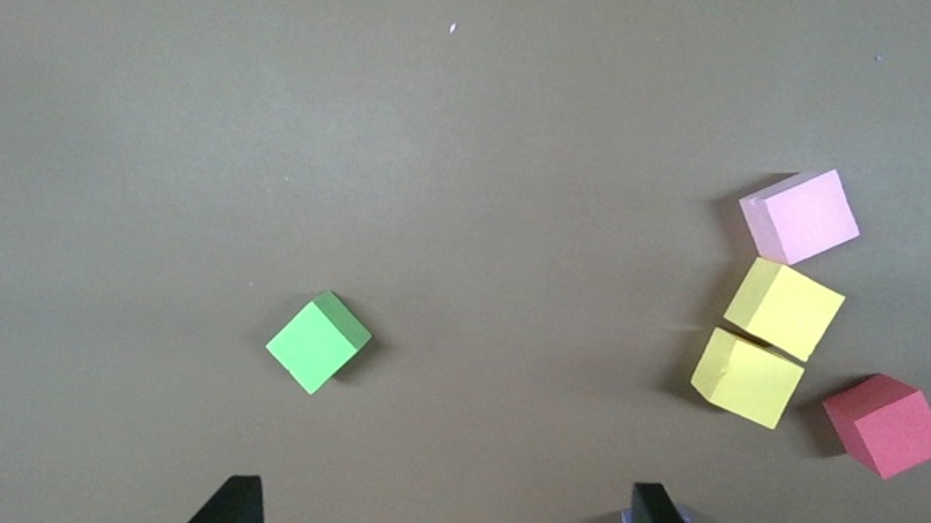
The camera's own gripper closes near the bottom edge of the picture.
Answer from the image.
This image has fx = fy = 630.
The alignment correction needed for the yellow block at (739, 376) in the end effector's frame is 22.4 cm right and 5.5 cm down.
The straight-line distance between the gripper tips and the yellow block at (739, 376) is 43.3 cm.
